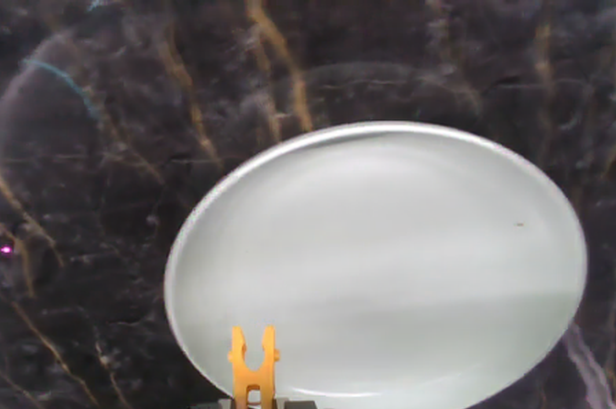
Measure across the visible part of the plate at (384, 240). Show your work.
Physical span ≈ 19.1 cm
Edge pixels: (184, 226), (573, 312)
Span in the image = sqrt((573 - 184)^2 + (312 - 226)^2) = 398 px
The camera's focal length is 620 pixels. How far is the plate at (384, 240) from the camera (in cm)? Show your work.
Depth = focal length * physical span / span in the image = 620 * 19.1 / 398 = 29.8 cm
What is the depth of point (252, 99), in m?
0.267
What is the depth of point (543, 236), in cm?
29.3
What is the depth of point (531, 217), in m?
0.289
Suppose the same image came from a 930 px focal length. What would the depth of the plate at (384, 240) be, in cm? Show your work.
Depth = focal length * physical span / span in the image = 930 * 19.1 / 398 = 44.6 cm
